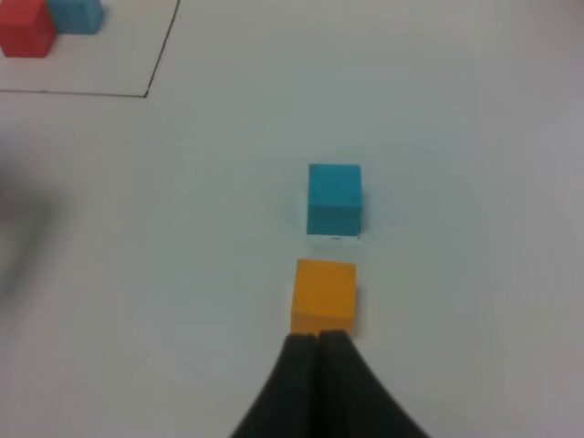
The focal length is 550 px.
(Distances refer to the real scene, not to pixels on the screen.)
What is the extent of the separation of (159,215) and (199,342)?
114 mm

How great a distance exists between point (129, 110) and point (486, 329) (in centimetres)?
35.4

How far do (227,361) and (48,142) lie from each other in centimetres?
25.7

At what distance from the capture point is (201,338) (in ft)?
1.233

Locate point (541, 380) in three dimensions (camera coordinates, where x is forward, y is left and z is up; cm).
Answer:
(36.8, -16.2, -10.5)

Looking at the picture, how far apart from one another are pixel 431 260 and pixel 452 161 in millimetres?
110

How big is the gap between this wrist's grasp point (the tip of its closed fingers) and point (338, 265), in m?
0.254

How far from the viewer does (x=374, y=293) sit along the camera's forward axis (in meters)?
0.404

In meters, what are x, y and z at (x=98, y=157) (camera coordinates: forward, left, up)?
(0.472, 0.165, 0.053)

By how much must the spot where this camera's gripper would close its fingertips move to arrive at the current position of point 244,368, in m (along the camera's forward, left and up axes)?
(0.245, 0.035, -0.067)

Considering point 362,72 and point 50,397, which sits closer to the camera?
point 50,397

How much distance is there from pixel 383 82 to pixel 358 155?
0.104 m

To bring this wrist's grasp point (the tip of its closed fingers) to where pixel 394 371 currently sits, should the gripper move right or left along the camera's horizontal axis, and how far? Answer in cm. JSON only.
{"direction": "right", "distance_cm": 6.4}

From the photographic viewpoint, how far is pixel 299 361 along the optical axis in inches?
3.96

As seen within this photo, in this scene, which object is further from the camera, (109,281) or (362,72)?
(362,72)

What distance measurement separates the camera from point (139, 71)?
540mm

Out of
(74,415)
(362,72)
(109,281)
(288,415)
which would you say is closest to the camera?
(288,415)

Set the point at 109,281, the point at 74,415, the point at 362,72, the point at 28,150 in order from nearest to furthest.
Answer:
the point at 74,415
the point at 109,281
the point at 28,150
the point at 362,72

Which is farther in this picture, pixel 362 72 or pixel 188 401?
pixel 362 72

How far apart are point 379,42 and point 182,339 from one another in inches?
14.93

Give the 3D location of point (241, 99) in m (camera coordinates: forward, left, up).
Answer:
(0.523, 0.050, 0.113)

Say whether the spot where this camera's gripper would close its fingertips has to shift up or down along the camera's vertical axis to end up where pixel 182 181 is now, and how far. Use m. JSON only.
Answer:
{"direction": "up", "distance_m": 0.062}

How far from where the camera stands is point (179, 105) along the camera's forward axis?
0.516 meters

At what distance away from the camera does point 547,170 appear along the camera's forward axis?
48.3cm

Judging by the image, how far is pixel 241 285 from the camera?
1.321ft

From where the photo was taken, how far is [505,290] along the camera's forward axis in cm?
40.9

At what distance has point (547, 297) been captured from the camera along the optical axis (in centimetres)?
40.7
